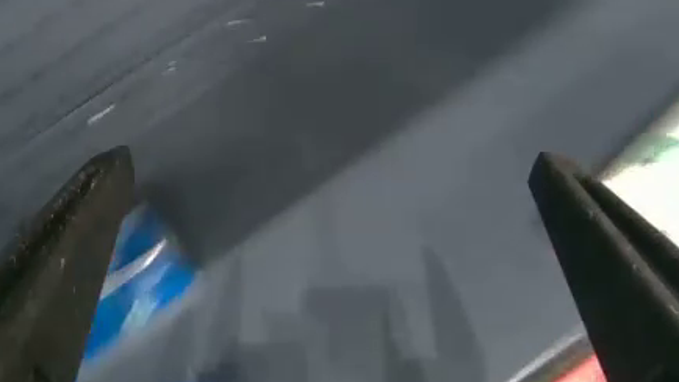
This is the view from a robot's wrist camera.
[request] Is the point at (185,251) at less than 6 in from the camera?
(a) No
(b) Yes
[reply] (a)
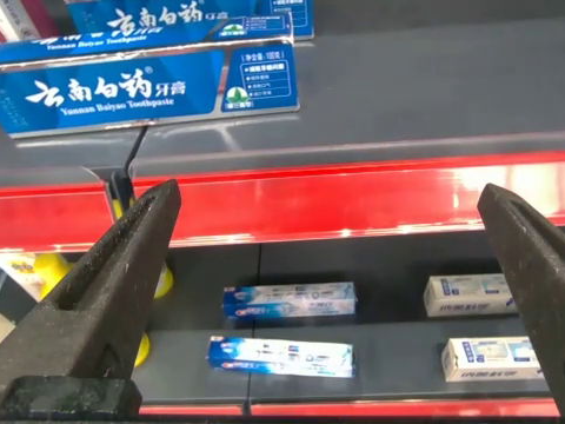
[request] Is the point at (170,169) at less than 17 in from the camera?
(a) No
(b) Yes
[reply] (b)
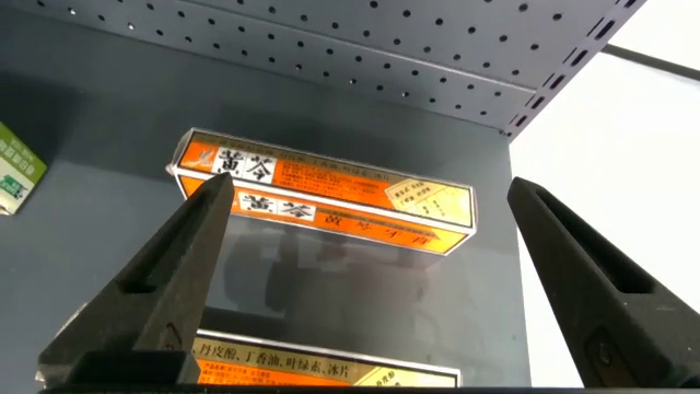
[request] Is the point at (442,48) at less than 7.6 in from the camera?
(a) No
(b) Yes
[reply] (a)
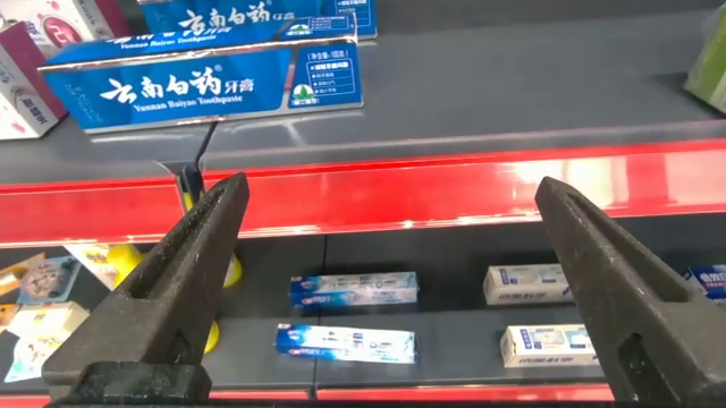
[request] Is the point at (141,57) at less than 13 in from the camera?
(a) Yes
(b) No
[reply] (a)
